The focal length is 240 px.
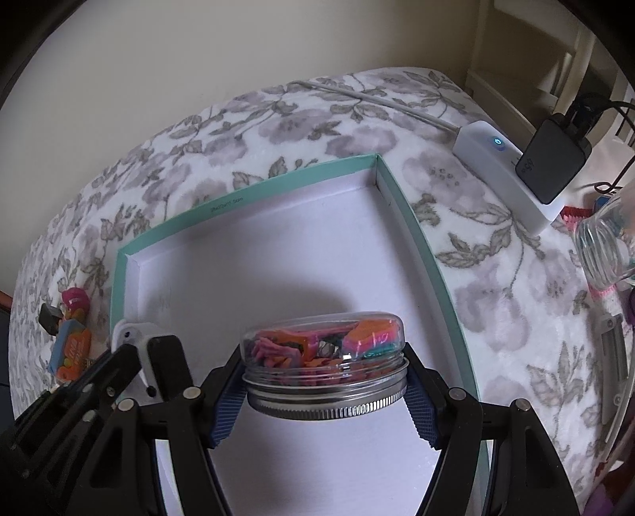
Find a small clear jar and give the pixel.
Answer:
(326, 357)

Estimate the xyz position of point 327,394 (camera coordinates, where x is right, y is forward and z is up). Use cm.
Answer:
(0.2, 7.3, -3.7)

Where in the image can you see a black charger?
[553, 165]

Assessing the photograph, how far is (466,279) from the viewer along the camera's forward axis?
14.6 cm

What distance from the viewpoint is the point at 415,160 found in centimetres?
18.3

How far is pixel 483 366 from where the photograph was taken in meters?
0.12

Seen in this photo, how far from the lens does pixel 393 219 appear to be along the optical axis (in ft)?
0.53

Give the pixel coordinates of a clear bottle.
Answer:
[607, 245]

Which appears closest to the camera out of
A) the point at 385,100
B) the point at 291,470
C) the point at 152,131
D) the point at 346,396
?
the point at 346,396

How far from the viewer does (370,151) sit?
19.1 cm

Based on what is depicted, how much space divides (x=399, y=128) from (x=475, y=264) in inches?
5.94

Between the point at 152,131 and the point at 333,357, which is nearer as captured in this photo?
the point at 333,357

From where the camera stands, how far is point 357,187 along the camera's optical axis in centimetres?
17.5

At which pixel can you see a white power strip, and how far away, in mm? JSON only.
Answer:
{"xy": [504, 170], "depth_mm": 143}

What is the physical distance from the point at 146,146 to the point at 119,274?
254 mm

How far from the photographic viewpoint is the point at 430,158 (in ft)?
0.60

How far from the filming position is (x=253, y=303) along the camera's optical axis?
0.16 m

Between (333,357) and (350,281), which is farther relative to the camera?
(350,281)

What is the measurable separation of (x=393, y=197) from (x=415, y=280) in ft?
0.18

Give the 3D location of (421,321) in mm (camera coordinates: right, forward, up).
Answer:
(60, 139, -25)

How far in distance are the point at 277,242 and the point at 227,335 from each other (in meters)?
0.07
